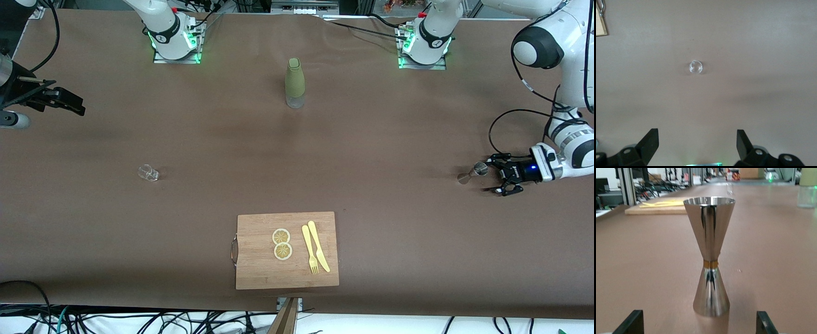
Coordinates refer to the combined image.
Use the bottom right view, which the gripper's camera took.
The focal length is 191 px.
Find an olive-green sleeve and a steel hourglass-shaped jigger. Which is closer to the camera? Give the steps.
Olive-green sleeve: at (810, 173), depth ≈ 68.7 cm
Steel hourglass-shaped jigger: at (711, 257), depth ≈ 18.4 cm
Compare the depths: 18.4 < 68.7
Closer: steel hourglass-shaped jigger
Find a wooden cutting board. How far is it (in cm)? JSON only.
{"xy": [657, 210], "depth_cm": 66.7}
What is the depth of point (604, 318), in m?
0.193
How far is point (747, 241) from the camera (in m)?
0.401
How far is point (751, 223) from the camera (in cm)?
54.0
